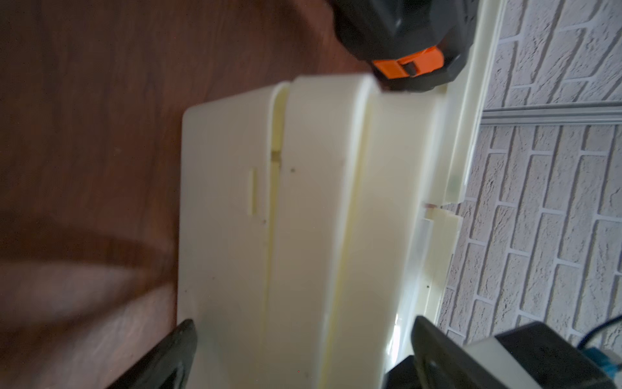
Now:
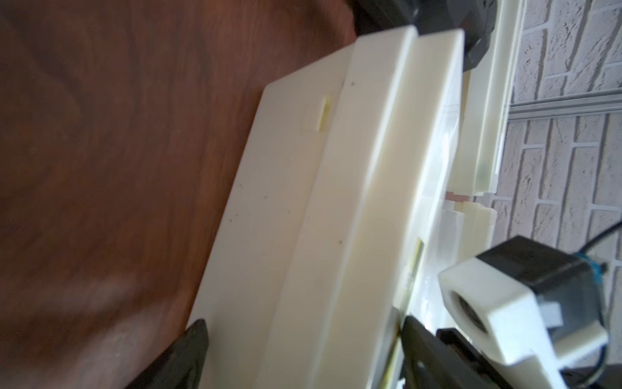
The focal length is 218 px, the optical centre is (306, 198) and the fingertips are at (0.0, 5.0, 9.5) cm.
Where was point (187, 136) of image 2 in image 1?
[129, 156]
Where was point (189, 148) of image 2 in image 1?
[132, 169]
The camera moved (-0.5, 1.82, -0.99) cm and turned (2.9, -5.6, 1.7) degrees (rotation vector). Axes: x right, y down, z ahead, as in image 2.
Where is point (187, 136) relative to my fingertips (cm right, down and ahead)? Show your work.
In image 1: (129, 156)
Lens distortion: small
Corrected for the turn = (129, 156) rotated by (-2.9, 5.6, -1.7) degrees = (162, 174)
Disparity in y = 174 - 136 = 38 px
Pixels from centre = 174 - 198 = -24 px
Depth = (focal length * move down - pixels from centre * move ahead) / disparity = (218 * 1.82 - (-24) * (-0.99)) / 38 = (396.76 - 23.76) / 38 = 373 / 38 = 9.8 cm
Right of the camera ≈ -5.4 cm
Down from the camera ≈ -2.6 cm
From the fingertips = (right, down, depth) - fingertips = (-5.4, -2.6, 9.8) - (0.0, 5.0, 9.5) = (-5.4, -7.6, 0.3) cm
Would the fingertips close on that exact spot? no
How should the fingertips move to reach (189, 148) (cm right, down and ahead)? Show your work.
In image 1: (132, 169)
Lens distortion: small
Corrected for the turn = (132, 169) rotated by (-2.9, 5.6, -1.7) degrees = (165, 186)
Disparity in y = 186 - 148 = 38 px
Pixels from centre = 186 - 198 = -12 px
Depth = (focal length * move down - pixels from centre * move ahead) / disparity = (218 * 1.82 - (-12) * (-0.99)) / 38 = (396.76 - 11.88) / 38 = 384.88 / 38 = 10.1 cm
Right of the camera = (x - centre x) * depth / focal length = (189 - 306) * 10.1 / 218 = -5.4 cm
Down from the camera = (y - centre y) * depth / focal length = (148 - 198) * 10.1 / 218 = -2.3 cm
From the fingertips = (right, down, depth) - fingertips = (-5.4, -2.3, 10.1) - (0.0, 5.0, 9.5) = (-5.4, -7.3, 0.6) cm
Would the fingertips close on that exact spot? no
